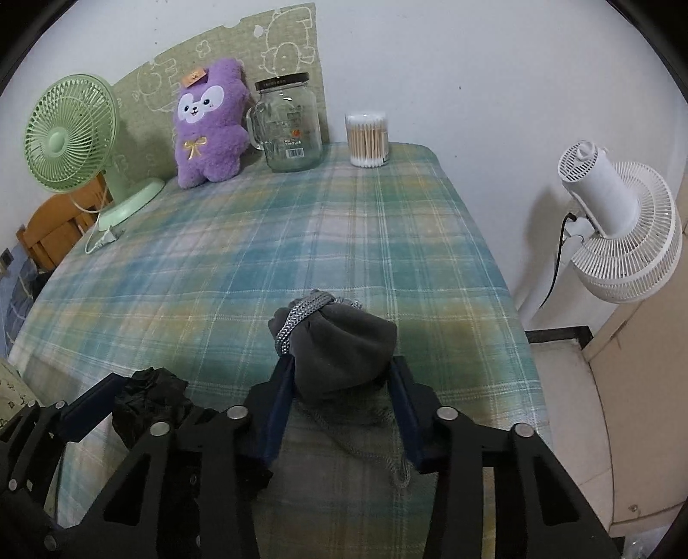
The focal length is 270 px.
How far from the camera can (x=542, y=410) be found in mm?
106

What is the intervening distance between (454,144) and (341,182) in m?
0.260

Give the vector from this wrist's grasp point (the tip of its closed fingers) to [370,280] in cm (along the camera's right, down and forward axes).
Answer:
(1.9, -4.8, 5.4)

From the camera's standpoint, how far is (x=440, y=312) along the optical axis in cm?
16.0

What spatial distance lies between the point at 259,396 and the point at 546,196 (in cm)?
63.7

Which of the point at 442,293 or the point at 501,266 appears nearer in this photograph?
the point at 442,293

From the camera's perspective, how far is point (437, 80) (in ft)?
0.990

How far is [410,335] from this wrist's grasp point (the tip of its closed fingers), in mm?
47

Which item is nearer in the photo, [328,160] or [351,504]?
[351,504]

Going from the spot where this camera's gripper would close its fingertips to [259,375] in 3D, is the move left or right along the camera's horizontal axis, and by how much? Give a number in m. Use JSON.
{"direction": "left", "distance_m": 0.048}

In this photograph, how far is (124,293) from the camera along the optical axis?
206 mm

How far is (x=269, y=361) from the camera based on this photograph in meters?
0.147

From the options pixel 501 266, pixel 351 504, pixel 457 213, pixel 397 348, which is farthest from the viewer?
pixel 501 266

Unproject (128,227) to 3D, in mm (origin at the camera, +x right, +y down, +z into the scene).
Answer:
(-345, -112, 316)

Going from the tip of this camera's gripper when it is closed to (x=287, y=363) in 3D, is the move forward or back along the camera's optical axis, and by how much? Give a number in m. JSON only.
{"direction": "back", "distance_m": 0.023}

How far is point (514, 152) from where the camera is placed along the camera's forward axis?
14.53 inches

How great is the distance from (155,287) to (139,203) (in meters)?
0.304

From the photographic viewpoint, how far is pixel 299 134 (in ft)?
0.991

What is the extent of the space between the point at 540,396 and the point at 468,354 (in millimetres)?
54

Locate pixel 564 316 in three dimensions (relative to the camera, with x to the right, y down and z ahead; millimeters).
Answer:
(852, 77, 744)

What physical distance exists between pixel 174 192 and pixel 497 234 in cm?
66.6

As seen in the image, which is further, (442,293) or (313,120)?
(313,120)

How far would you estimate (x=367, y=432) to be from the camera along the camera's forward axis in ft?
0.381

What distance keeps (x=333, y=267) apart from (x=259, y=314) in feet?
0.209

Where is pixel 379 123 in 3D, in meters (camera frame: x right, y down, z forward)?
(0.048, -0.219, 0.281)

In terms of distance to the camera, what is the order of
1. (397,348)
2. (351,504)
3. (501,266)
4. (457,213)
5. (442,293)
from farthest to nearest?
(501,266)
(457,213)
(442,293)
(397,348)
(351,504)

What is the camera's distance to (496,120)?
0.333 m
